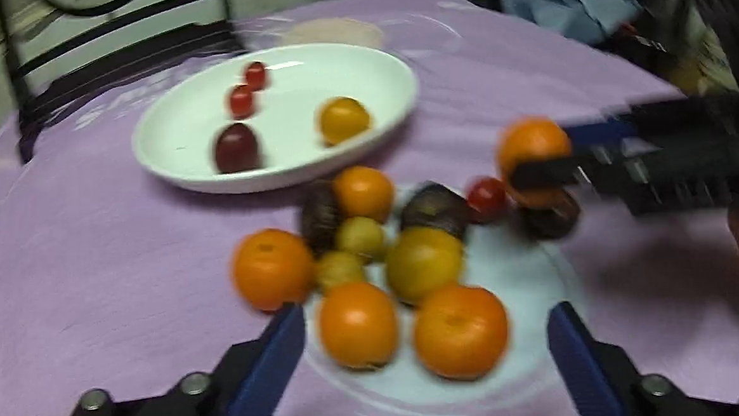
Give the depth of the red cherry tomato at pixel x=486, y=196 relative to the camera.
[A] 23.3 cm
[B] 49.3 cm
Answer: [A] 23.3 cm
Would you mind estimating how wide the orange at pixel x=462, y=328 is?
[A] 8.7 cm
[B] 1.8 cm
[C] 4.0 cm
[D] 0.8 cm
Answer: [C] 4.0 cm
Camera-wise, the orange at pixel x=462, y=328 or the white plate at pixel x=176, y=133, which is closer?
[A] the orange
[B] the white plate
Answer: [A] the orange
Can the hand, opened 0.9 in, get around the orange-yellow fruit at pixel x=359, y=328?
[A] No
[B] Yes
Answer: [A] No
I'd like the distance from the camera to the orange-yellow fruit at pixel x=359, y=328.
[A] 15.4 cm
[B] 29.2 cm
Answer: [A] 15.4 cm
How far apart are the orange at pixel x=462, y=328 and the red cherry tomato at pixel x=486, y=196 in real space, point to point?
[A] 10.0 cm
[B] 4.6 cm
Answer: [A] 10.0 cm
